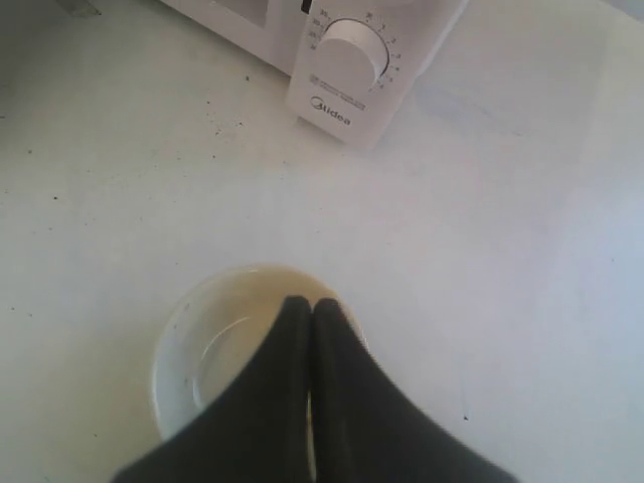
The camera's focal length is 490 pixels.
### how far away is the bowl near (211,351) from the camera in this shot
I'd say 33.5 centimetres.

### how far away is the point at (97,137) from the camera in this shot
I'd say 39.8 centimetres.

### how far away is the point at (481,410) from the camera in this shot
I'd say 34.8 centimetres.

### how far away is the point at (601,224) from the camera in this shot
I'd say 44.3 centimetres.

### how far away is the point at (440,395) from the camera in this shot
I'd say 35.0 centimetres.

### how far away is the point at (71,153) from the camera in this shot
I'd say 38.7 centimetres.

